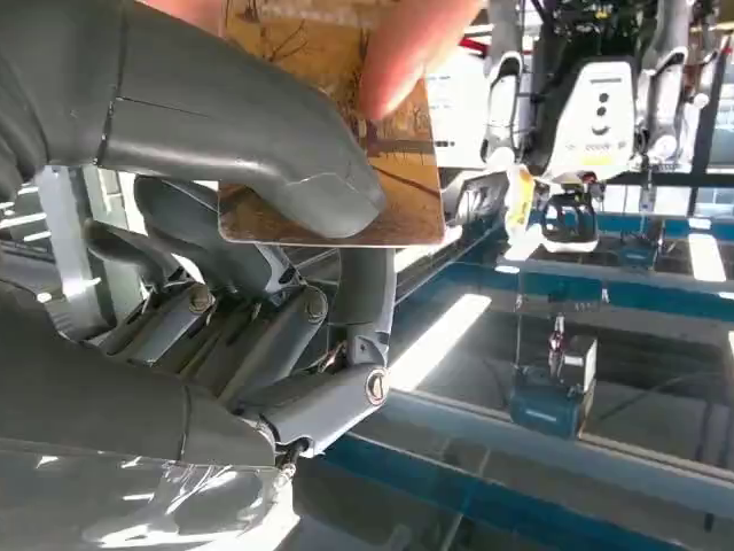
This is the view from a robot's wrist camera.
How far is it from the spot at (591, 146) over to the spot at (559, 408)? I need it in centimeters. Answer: 100.8 cm
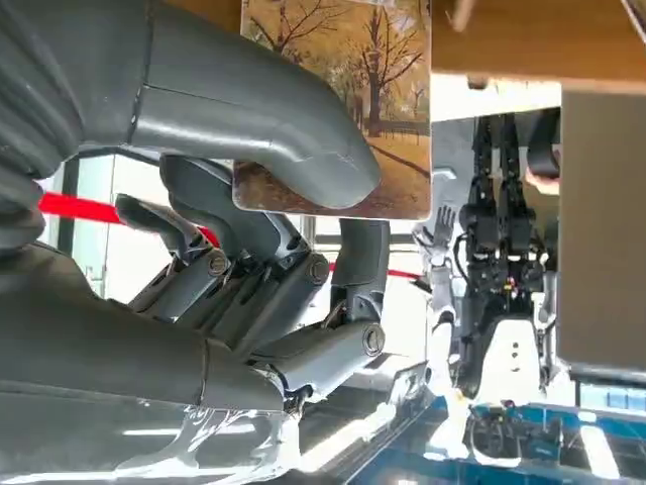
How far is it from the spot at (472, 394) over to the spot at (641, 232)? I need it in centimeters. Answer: 189.4 cm
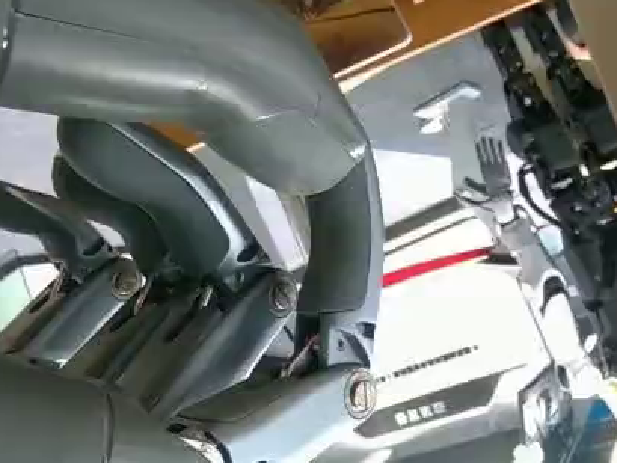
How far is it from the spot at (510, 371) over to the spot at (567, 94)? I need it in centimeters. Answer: 606.5 cm
